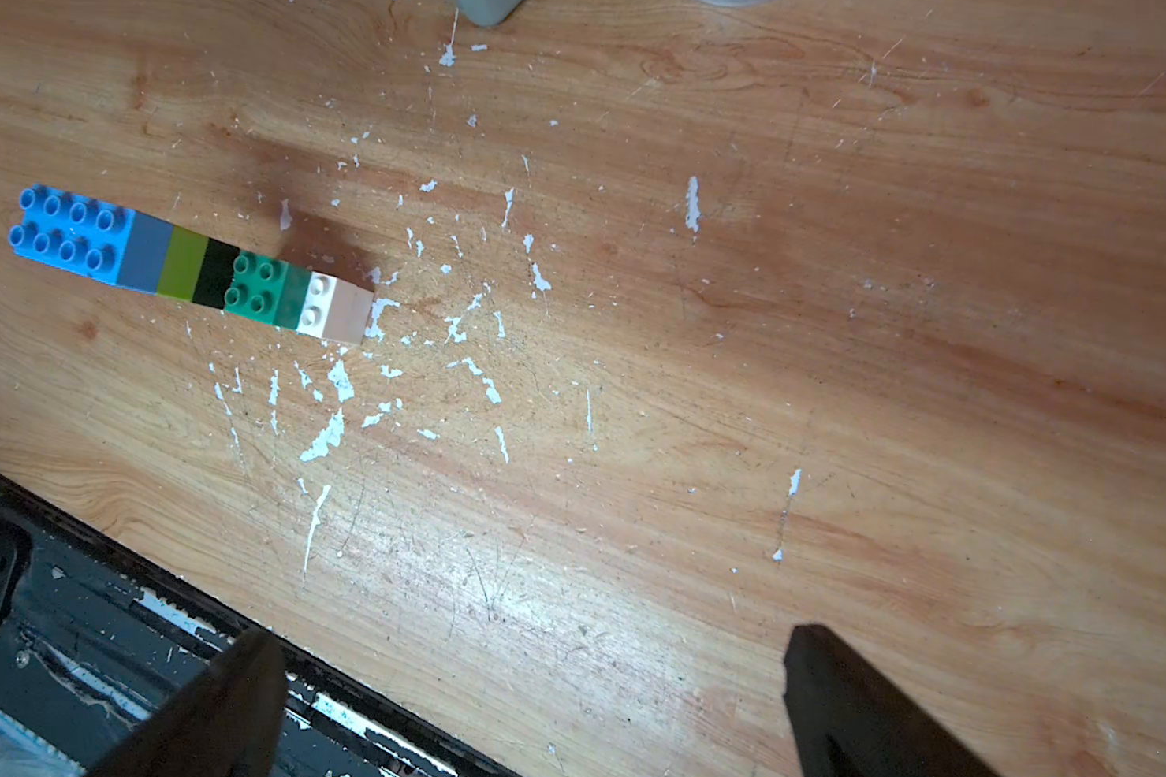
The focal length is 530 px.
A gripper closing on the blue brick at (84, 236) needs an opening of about 0.031 metres.
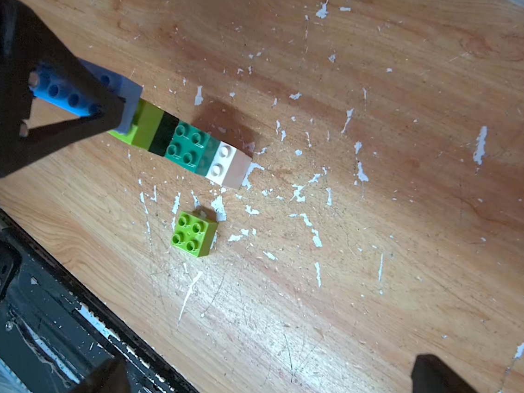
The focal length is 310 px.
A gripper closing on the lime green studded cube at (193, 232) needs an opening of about 0.036 metres.
